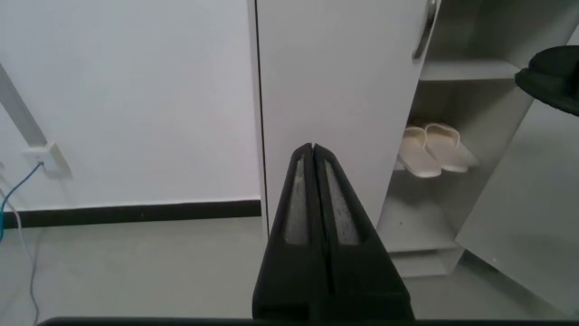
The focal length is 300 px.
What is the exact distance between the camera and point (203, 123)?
0.746 m

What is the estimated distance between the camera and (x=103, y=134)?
0.743 m

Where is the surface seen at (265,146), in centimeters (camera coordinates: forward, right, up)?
(47.5, -3.6, 3.3)

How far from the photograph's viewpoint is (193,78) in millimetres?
676

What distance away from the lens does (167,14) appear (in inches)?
23.45

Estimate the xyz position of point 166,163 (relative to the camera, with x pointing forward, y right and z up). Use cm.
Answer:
(80.9, -33.3, 1.0)

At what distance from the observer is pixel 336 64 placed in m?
0.409

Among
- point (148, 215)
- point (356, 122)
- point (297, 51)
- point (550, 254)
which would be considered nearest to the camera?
point (297, 51)

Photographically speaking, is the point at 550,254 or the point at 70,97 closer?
the point at 550,254

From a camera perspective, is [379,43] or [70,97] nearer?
[379,43]

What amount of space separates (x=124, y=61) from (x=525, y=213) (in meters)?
0.880

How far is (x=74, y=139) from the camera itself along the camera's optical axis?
0.746 metres

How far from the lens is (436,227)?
2.497 ft

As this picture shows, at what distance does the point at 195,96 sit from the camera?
702 millimetres

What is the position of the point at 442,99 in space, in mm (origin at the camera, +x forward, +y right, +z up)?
(764, 399, 175)

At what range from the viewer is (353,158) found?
514mm

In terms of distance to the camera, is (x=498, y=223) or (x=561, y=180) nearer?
(x=561, y=180)

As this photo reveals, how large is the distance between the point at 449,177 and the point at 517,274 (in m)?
0.254

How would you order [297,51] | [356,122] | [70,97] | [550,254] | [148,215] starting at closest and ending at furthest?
[297,51] → [356,122] → [550,254] → [70,97] → [148,215]

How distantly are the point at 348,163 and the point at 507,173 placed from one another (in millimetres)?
322

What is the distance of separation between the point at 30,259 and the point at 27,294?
11.6cm

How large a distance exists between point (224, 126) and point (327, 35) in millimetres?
434

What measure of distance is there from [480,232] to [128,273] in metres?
0.889
